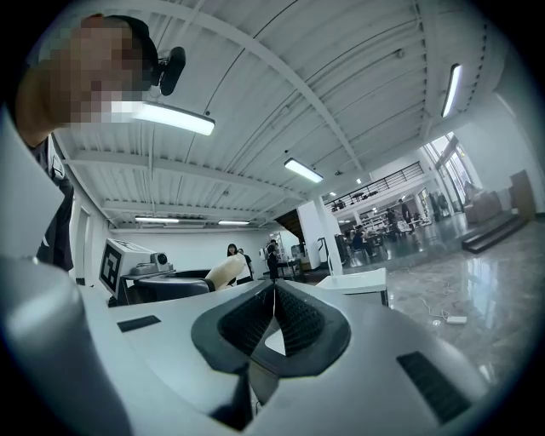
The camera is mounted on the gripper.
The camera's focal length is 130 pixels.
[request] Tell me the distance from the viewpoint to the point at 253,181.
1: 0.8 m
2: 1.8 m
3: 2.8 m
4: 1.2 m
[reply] 3
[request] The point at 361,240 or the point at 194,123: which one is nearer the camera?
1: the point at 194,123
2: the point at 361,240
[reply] 1
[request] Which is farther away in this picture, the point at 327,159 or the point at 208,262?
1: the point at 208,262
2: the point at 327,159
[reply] 1
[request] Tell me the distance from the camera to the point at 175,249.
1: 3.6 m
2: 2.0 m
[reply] 1
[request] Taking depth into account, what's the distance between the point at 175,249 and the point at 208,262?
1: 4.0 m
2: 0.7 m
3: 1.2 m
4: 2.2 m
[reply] 3
